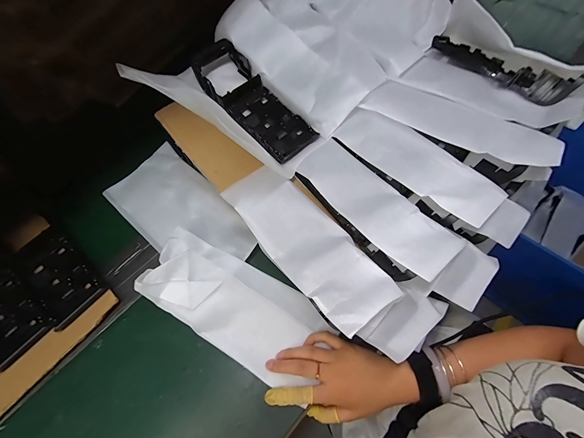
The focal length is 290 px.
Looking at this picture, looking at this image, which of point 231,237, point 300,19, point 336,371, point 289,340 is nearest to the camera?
point 336,371

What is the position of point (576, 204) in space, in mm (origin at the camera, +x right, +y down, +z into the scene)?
(1055, -53, 1044)

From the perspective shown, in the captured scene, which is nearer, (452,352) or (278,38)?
(452,352)

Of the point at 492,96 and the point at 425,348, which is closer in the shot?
the point at 425,348

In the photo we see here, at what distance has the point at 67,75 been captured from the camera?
0.481m

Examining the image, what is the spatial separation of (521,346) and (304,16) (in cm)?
57.6

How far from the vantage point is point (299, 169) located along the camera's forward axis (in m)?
0.399

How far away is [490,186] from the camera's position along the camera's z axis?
0.351m

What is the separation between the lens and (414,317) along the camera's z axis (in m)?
0.317

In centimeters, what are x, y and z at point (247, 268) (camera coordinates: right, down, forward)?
(-6.0, 6.7, 38.3)

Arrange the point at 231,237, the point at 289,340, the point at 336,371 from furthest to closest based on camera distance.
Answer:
the point at 231,237 → the point at 289,340 → the point at 336,371

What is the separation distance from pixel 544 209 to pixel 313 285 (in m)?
1.223

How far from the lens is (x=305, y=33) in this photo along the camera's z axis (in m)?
0.472

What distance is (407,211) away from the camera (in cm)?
35.2

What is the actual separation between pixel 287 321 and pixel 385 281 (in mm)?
137

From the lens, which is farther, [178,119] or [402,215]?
[178,119]

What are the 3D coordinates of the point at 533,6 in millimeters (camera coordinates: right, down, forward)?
(535, -471, 634)

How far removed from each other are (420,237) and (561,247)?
3.632 ft

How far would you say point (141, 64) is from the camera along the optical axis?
25.69 inches

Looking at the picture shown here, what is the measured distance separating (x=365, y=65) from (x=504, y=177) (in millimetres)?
267

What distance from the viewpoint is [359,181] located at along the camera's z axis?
1.263 ft

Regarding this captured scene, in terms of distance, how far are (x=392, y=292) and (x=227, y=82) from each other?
410 millimetres

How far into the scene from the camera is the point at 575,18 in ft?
2.018
